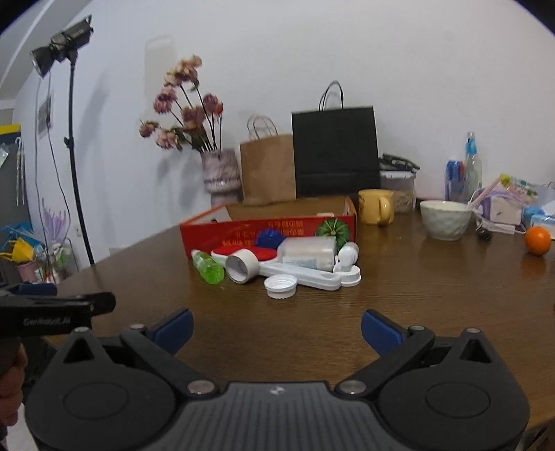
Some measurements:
Using only one horizontal arrow key, which one, right or left, walks a crosshair from the yellow mug onto the white cap near x=282, y=285?
Answer: left
Once the picture is rotated 180 degrees, which would have the smaller top-origin y pixel value, the white cap near x=282, y=285 or the yellow mug?
Answer: the white cap
If I'm looking into the lens and want the yellow mug moved next to the vase, do I move it to my left or right?
Answer: right
If the yellow mug is ranked as less distant from the camera than the white cap near x=282, y=285, is that ranking wrong or correct?
Answer: wrong
